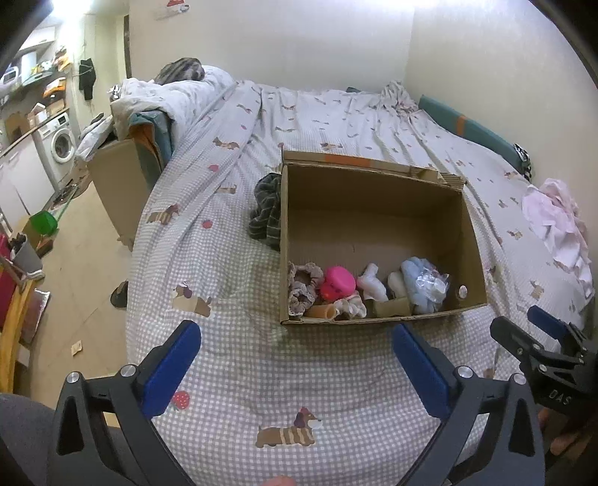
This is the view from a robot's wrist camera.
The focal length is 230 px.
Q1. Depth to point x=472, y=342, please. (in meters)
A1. Somewhere near 0.255 m.

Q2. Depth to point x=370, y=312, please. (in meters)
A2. Somewhere near 0.310 m.

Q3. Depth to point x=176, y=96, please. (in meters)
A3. Somewhere near 0.468 m.

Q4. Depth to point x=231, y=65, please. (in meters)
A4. Somewhere near 1.132 m.

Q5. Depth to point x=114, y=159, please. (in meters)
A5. Somewhere near 0.514 m.

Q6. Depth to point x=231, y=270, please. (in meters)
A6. Somewhere near 0.344 m.

